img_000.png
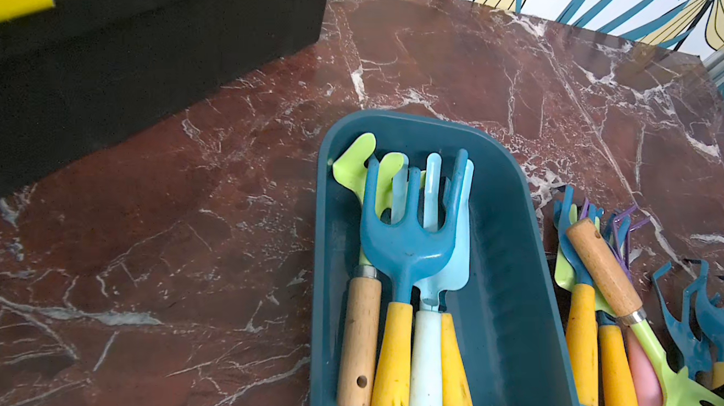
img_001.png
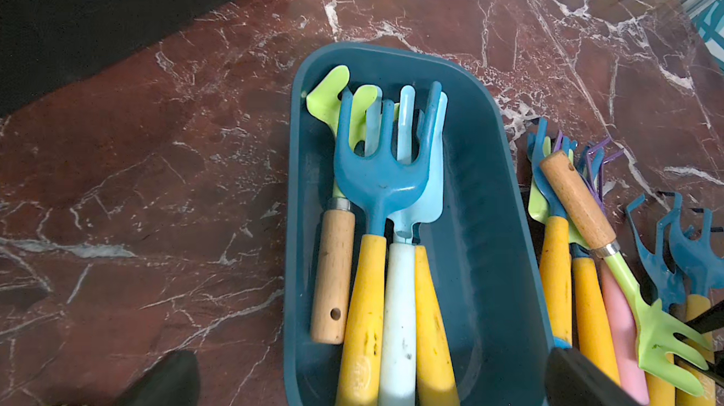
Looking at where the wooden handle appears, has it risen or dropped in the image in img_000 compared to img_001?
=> dropped
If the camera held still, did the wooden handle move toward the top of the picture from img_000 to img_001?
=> yes
